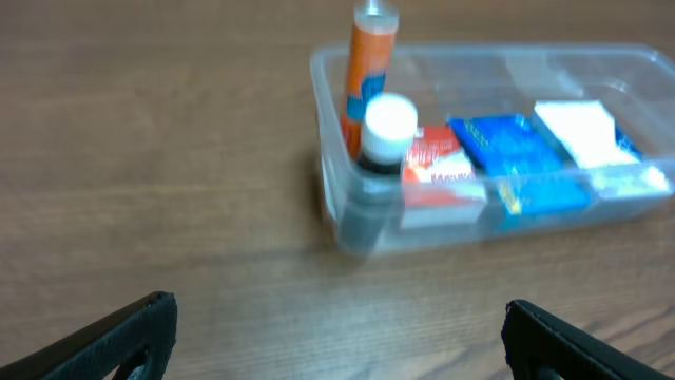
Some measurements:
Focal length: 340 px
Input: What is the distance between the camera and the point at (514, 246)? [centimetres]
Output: Approx. 28.2cm
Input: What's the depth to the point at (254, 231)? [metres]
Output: Approx. 0.260m
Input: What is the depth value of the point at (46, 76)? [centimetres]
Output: Approx. 33.3cm
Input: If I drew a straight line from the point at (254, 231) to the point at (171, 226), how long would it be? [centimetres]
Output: Approx. 6.1cm
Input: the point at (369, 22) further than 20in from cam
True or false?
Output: False
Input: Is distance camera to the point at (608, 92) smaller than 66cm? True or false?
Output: True
